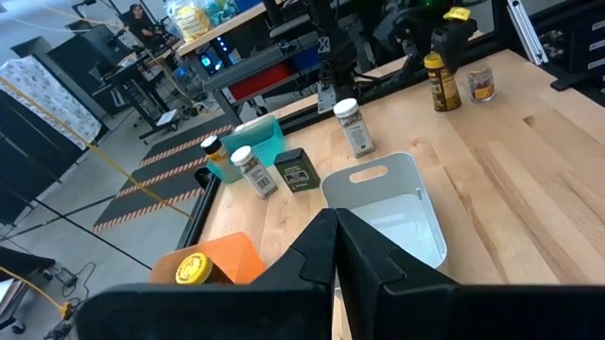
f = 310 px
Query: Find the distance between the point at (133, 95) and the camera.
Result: 403.5 cm
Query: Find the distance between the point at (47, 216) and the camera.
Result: 381.6 cm
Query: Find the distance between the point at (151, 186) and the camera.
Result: 309.0 cm
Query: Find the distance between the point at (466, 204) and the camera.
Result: 41.9 cm
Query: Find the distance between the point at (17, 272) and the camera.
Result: 240.7 cm
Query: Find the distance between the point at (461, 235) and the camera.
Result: 38.8 cm
